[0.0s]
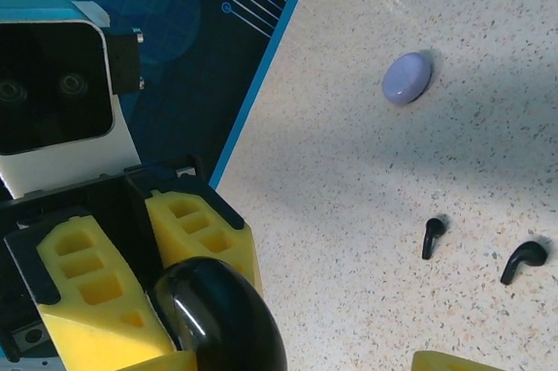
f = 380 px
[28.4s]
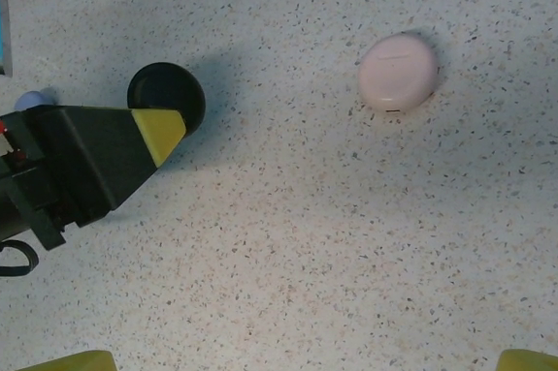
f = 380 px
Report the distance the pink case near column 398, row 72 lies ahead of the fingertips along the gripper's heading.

18.2 centimetres

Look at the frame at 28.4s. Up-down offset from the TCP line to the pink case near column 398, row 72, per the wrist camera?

Up by 5.6 centimetres

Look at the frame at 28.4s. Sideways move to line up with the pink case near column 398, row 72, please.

Right by 5.8 centimetres

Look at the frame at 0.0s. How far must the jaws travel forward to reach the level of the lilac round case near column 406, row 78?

30.5 centimetres

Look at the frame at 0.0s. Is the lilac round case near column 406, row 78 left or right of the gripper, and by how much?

Right by 9.6 centimetres

